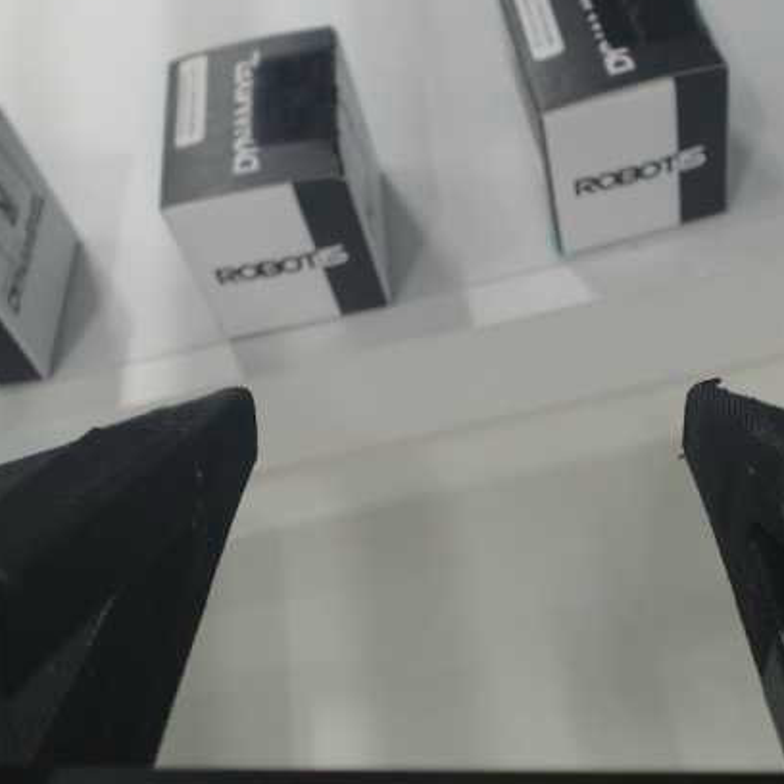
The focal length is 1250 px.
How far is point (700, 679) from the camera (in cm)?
35.4
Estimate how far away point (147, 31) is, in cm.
45.0
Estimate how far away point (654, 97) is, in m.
0.312
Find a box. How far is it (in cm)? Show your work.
Pixel: (621, 70)
Edges: (528, 113), (724, 65)
Apparent size = √((724 − 528)² + (113 − 65)²) = 202 px
Physical size ≈ 5.0 cm
Depth = focal length × physical size / apparent size = 1250 × 5.0 / 202 = 30.9 cm
